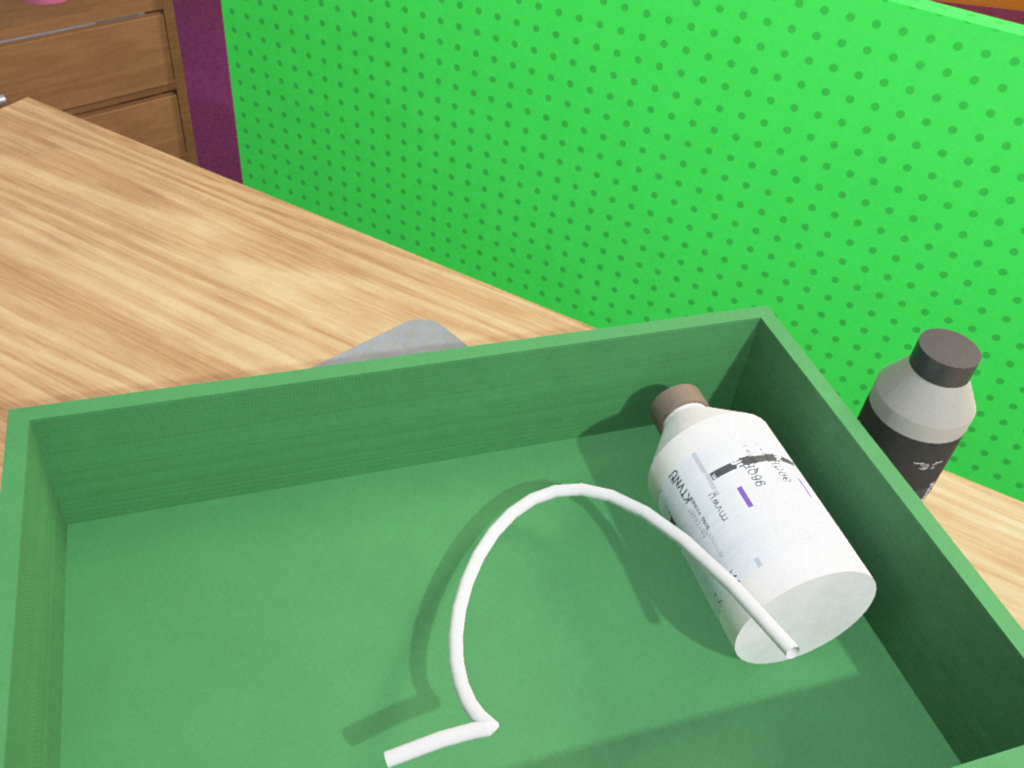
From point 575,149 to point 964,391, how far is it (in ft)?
1.487

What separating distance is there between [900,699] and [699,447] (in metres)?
0.144

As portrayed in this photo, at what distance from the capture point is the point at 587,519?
0.490 meters

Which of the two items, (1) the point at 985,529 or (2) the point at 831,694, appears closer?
(2) the point at 831,694

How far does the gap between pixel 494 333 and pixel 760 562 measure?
0.828 feet

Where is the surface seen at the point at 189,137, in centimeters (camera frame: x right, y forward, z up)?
(-44.0, 129.0, 33.7)

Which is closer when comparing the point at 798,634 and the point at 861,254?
the point at 798,634

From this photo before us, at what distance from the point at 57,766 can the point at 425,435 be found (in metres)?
0.219

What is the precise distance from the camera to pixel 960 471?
0.825 m

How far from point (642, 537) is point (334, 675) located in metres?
0.168

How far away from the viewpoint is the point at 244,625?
428mm

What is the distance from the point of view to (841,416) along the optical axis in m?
0.458

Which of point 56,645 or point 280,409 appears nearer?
point 56,645

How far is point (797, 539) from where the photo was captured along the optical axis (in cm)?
40.5

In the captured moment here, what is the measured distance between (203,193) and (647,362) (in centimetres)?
36.9

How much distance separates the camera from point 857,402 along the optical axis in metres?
0.837

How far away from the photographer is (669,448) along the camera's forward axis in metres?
0.458

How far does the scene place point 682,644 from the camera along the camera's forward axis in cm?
44.0

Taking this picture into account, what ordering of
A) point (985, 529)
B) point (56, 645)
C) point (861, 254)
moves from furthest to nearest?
point (861, 254) > point (985, 529) > point (56, 645)

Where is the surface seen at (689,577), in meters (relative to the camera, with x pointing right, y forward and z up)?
(0.088, 0.469, -0.096)

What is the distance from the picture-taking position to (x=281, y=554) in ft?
1.501

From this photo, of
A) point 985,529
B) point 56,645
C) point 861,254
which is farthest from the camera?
point 861,254

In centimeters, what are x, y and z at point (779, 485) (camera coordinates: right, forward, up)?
(12.1, 42.7, -4.6)
